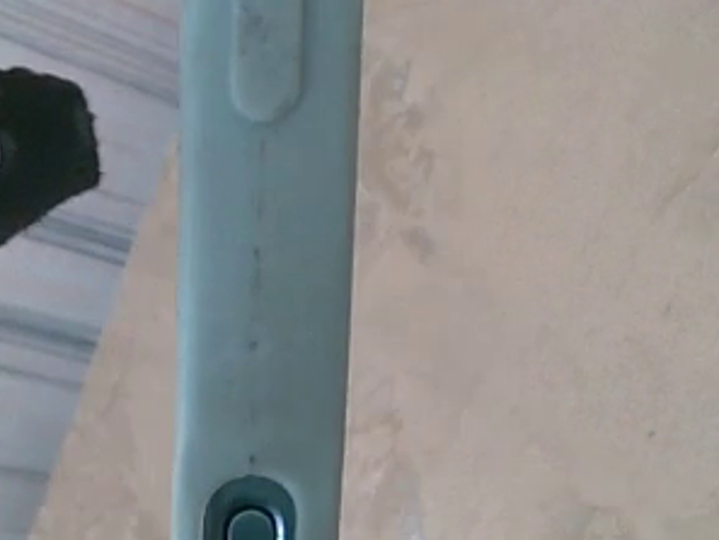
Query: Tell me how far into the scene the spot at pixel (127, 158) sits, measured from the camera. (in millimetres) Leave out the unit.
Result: 630
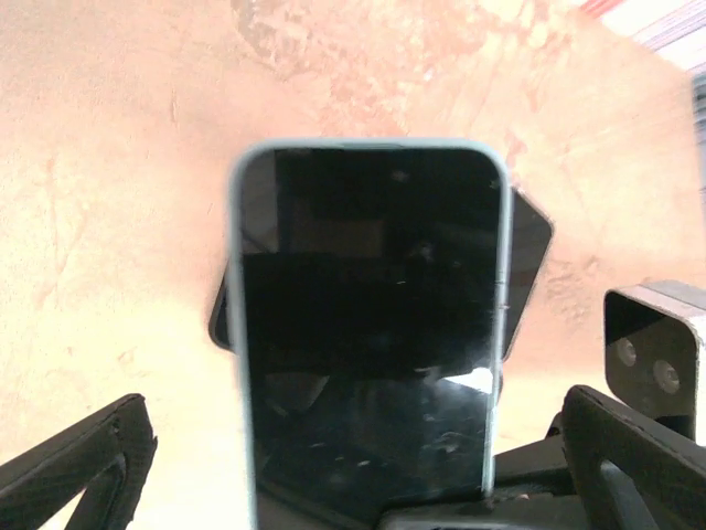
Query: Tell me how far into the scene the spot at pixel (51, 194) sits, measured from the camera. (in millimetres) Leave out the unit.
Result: 231
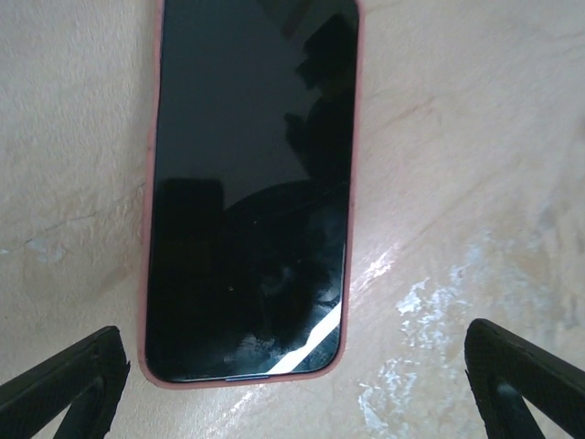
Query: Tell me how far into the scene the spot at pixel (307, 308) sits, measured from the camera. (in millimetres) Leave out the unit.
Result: 134
